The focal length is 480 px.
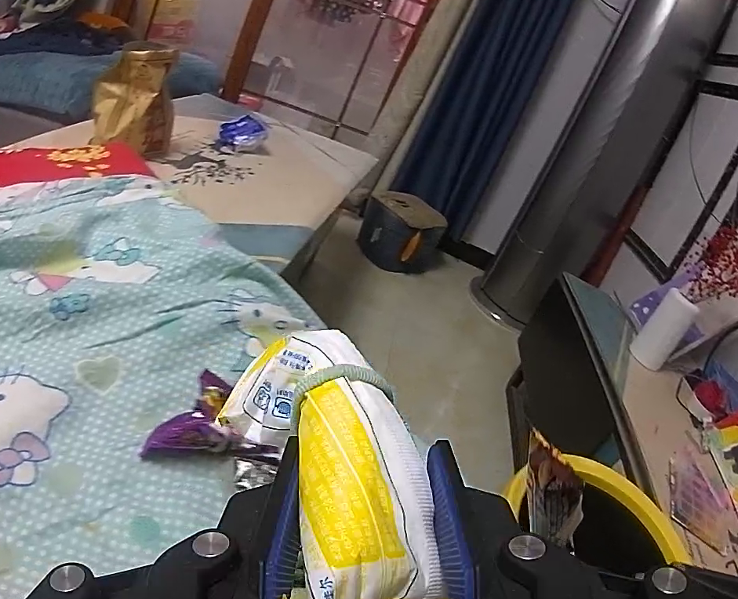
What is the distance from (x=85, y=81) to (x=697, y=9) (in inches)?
88.62

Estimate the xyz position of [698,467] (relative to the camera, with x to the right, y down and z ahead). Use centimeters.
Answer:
(59.4, 29.0, 67.8)

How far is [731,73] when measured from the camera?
132.0 cm

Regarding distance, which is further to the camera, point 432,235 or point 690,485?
point 432,235

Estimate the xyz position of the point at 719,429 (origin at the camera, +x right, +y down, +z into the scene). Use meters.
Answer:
(0.777, 0.271, 0.829)

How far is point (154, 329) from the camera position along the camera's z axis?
0.314 meters

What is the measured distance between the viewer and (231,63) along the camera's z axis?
2.199 metres

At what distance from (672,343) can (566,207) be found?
858 mm

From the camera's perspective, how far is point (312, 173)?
4.118 feet

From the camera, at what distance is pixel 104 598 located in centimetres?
6.0

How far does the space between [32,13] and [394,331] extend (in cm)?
233.3

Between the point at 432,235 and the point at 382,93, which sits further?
the point at 382,93

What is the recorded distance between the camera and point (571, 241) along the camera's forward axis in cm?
181.9

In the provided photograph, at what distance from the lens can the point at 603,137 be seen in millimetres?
1584

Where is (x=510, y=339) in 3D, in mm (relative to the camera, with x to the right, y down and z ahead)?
(561, 156, 1855)

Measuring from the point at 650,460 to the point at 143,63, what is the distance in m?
1.216

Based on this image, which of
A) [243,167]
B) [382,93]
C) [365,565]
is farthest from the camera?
[382,93]

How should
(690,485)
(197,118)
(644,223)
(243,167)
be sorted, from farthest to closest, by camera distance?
(644,223), (197,118), (243,167), (690,485)

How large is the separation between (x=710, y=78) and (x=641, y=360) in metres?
1.382

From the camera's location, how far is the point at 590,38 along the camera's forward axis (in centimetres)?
176.4

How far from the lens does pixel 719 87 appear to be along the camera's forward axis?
54.58 inches

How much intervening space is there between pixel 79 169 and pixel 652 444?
1.005m

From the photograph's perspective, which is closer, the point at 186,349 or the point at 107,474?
the point at 107,474
